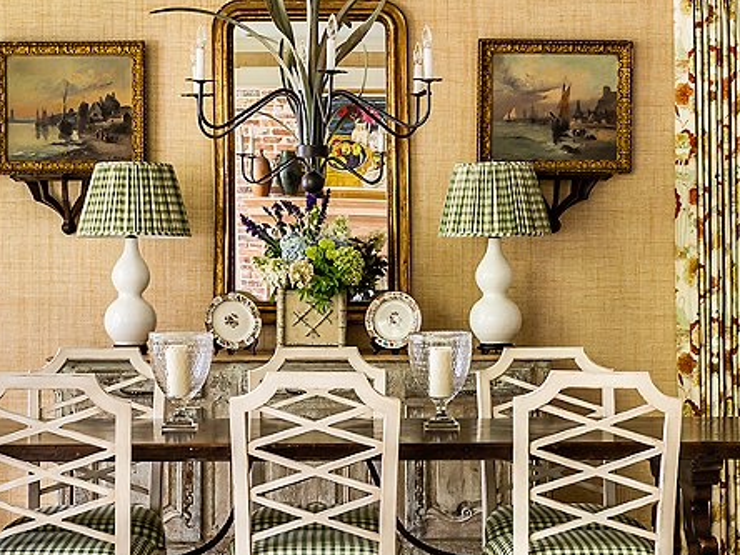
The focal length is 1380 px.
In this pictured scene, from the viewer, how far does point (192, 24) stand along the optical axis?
585cm

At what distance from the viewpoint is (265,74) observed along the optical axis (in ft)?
19.2

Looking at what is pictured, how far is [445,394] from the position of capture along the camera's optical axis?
14.4 feet

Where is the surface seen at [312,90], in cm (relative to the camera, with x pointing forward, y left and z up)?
(408, 17, 55)

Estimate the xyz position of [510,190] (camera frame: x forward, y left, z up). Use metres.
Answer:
(5.48, -0.55, 0.34)

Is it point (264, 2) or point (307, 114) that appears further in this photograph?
point (264, 2)

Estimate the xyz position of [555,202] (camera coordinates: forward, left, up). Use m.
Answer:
(5.95, -0.78, 0.32)

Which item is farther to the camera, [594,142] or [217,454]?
[594,142]

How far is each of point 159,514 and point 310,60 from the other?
60.2 inches

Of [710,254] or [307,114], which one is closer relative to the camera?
[307,114]

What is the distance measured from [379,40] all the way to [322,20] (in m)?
0.27

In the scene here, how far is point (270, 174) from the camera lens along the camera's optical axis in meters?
5.78

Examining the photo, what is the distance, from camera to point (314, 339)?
18.4ft

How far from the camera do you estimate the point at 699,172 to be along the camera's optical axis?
5908 millimetres

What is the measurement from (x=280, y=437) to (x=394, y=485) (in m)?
0.34

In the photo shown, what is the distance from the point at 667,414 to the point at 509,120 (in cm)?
224

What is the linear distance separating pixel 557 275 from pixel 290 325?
119cm

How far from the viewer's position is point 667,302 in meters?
5.99

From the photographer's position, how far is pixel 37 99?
5.76 metres

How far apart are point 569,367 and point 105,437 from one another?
2.28 metres

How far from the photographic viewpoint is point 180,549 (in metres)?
5.50
